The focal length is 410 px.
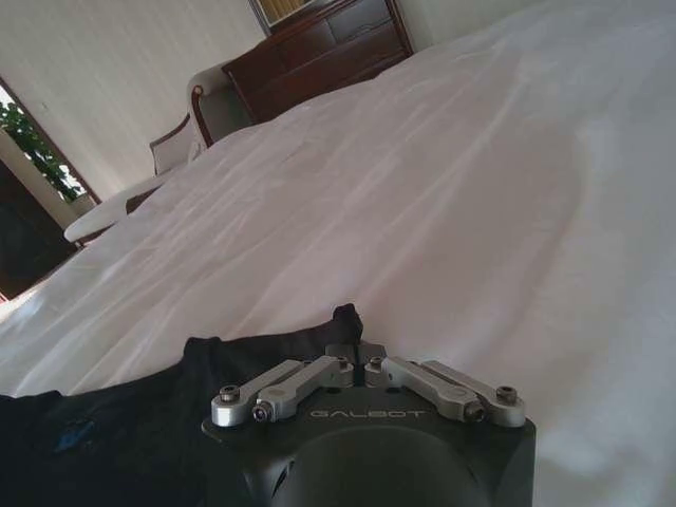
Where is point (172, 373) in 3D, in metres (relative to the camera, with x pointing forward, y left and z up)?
(0.317, 0.123, -0.090)

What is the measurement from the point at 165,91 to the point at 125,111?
45.2 centimetres

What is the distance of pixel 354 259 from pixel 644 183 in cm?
20.3

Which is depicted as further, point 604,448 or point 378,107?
point 378,107

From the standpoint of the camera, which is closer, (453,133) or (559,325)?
(559,325)

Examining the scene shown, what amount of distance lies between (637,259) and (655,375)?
0.072 metres

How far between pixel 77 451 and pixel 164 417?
0.242 feet

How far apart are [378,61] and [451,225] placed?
98.66 inches

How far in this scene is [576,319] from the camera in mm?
205

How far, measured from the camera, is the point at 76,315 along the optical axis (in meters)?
0.546

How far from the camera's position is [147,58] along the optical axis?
127.83 inches

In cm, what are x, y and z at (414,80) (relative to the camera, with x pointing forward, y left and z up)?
(80.2, -15.9, 34.3)

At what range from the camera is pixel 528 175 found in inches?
12.78

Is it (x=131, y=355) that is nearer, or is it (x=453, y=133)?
(x=131, y=355)

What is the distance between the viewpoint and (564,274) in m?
0.232

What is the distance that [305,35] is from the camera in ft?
8.277

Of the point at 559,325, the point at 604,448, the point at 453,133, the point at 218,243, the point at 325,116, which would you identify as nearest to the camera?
the point at 604,448

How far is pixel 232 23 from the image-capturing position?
299.7 centimetres

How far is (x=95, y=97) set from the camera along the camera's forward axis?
11.474 feet

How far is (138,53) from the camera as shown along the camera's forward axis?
3.232 m

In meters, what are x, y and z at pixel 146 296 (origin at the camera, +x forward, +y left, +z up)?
(0.486, 0.220, -0.047)

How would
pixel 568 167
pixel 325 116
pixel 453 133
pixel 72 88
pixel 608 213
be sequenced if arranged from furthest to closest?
pixel 72 88 → pixel 325 116 → pixel 453 133 → pixel 568 167 → pixel 608 213

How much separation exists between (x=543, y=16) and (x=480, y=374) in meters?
0.823
